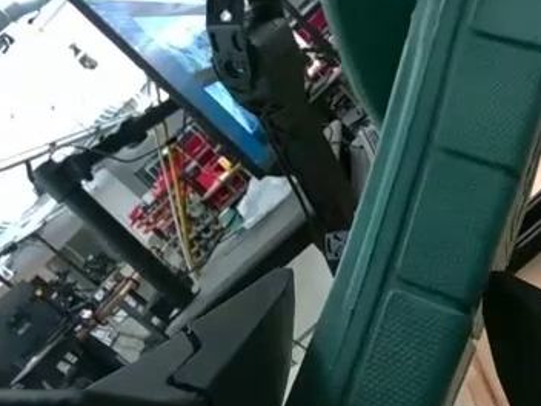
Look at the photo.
Need depth of the surface at (349, 297) from the camera. Answer in centimeters. Roughly is fine. -> 9
Need depth of the surface at (89, 339) from the camera. Answer in centimeters. Roughly is fine. -> 447
Need depth of the surface at (401, 243) from the camera. Answer in centimeters. Roughly is fine. -> 9
Need depth of the surface at (378, 205) from the camera. Answer in centimeters. Roughly is fine. -> 9
Need depth of the surface at (132, 133) from the camera. Answer in centimeters. Roughly is fine. -> 111
Need depth of the surface at (129, 11) from the camera. Answer in centimeters. Roughly is fine. -> 92
I'd like the distance from the camera to the surface at (534, 57). Answer in centimeters. Roughly is fine. -> 8
